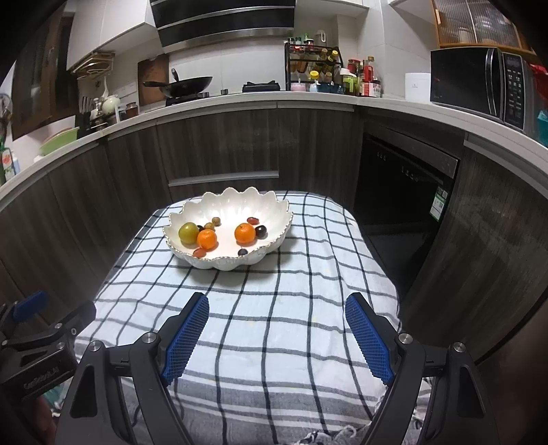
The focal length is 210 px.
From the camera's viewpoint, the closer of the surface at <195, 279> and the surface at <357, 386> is the surface at <357, 386>.
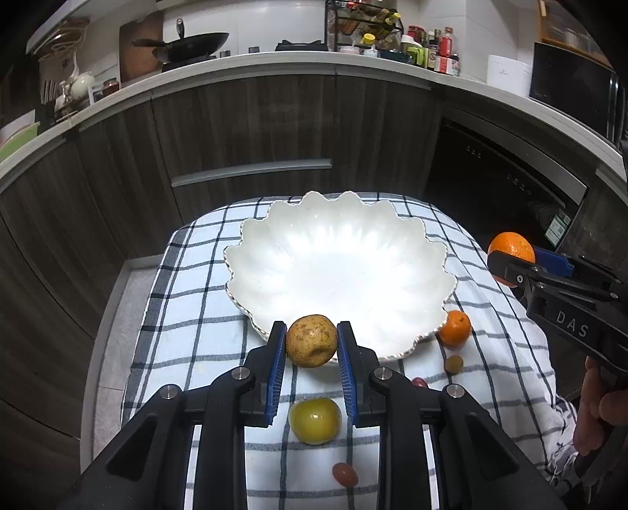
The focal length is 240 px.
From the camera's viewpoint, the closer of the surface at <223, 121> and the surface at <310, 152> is the surface at <223, 121>.
